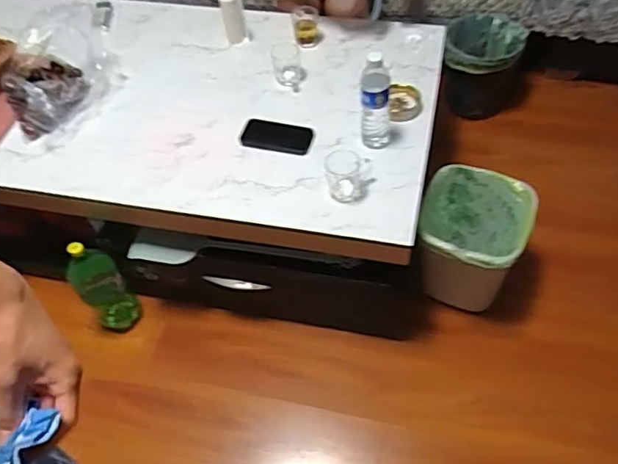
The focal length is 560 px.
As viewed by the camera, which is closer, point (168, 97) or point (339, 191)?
point (339, 191)

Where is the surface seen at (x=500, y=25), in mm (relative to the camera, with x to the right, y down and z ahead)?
(592, -639, 1711)

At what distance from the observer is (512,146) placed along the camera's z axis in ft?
5.661

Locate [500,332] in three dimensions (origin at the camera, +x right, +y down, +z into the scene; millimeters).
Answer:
(474, 249, 1382)

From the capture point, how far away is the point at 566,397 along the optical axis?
4.160 feet

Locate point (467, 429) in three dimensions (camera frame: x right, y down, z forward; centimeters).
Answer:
(35.5, 44.1, 125.6)

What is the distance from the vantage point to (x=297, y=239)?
1149mm

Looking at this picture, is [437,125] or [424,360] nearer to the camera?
[424,360]

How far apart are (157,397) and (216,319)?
23.6cm

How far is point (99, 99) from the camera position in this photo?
1351 millimetres

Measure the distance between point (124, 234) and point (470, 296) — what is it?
862mm

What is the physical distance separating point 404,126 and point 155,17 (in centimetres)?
77.5

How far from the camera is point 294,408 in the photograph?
1.333m

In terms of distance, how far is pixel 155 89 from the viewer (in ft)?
4.615

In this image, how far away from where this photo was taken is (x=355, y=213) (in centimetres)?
112.7

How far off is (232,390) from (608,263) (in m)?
1.024

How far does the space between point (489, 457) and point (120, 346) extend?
2.986 ft

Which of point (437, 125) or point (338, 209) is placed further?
point (437, 125)

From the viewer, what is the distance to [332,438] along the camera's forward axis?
1.282 metres

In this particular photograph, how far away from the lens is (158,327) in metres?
1.468

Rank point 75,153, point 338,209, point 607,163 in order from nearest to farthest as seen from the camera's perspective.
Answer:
1. point 338,209
2. point 75,153
3. point 607,163

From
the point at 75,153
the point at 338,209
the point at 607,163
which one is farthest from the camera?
the point at 607,163

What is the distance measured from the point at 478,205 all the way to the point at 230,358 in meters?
0.715
